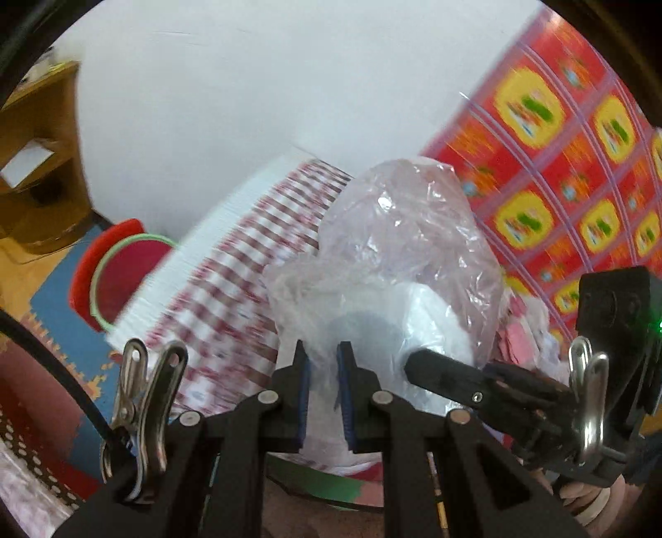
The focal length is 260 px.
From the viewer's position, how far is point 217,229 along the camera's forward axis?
24.0cm

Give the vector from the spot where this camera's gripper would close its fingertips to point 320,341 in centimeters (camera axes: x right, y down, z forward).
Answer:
(0.0, -0.8, -1.5)

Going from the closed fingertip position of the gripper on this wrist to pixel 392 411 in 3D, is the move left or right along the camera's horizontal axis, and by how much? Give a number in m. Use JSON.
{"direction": "right", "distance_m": 0.023}

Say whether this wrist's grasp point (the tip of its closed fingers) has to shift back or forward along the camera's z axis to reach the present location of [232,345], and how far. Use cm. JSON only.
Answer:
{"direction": "forward", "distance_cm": 5.8}

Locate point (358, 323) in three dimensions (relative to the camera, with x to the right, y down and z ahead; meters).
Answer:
(0.018, 0.019, 0.116)

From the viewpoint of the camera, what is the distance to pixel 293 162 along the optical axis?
354 mm

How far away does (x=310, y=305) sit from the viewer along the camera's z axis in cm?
12.3

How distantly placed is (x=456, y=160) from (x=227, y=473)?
420mm

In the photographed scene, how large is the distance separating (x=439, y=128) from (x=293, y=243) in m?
0.275

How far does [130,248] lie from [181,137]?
0.277 m

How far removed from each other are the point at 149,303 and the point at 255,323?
9.4 cm

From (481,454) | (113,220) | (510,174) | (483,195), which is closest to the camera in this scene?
(481,454)

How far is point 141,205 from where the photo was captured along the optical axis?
636 millimetres

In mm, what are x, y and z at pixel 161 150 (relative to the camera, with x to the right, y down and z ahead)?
(-381, -320, 461)

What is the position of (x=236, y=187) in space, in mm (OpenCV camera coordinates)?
(-180, -205, 497)

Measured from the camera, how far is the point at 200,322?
0.187 meters

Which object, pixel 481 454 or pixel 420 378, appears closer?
pixel 481 454

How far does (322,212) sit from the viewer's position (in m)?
0.316

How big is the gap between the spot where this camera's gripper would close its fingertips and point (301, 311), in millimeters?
24

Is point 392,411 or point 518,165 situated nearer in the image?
point 392,411

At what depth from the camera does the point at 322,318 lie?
4.69 inches

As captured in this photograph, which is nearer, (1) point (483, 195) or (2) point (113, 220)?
(1) point (483, 195)

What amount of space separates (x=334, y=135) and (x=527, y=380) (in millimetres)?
402

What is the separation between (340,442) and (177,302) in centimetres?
16.3

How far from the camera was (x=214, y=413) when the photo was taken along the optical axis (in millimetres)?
158

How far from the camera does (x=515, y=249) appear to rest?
0.381m

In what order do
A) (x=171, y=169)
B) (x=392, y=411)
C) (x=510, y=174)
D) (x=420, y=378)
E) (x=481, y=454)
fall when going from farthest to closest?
(x=171, y=169), (x=510, y=174), (x=420, y=378), (x=392, y=411), (x=481, y=454)
